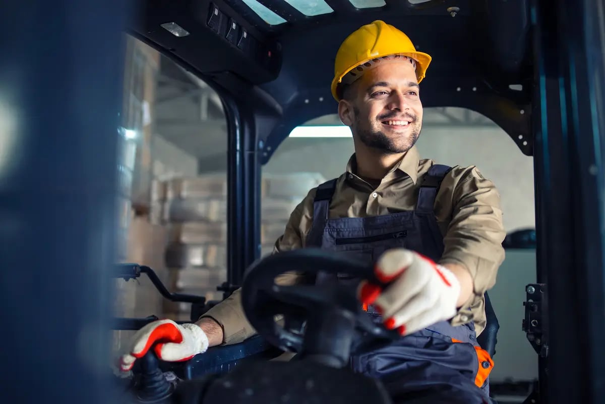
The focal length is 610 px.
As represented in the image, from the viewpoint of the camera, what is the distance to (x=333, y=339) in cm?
117

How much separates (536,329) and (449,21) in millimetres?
1111

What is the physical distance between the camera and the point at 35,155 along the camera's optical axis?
862 mm

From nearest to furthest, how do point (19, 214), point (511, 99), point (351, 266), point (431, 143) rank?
point (19, 214), point (351, 266), point (511, 99), point (431, 143)

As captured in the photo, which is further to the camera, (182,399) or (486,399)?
(486,399)

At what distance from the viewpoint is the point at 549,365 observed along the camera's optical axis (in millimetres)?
1206

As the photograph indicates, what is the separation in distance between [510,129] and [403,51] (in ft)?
2.01

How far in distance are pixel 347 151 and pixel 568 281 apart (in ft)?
28.2

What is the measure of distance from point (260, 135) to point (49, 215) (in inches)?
77.6

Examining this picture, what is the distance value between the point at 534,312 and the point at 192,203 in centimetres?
511

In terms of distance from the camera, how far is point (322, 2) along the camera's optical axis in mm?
2172

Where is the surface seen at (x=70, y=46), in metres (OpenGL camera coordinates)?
(-0.33, 0.22, -0.87)

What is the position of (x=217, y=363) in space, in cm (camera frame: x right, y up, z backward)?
(-25, -47, -178)

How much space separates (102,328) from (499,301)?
3.98 meters

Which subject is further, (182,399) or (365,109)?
(365,109)

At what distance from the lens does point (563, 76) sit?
4.10ft

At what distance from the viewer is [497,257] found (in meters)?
1.52

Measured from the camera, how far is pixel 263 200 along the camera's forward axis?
6.59m

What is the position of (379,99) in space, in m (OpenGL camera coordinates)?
(0.27, 0.35, -2.10)

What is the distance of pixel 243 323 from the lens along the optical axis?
1.91 meters

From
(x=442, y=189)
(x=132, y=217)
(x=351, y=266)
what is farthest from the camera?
(x=132, y=217)

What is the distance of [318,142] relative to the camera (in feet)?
32.6
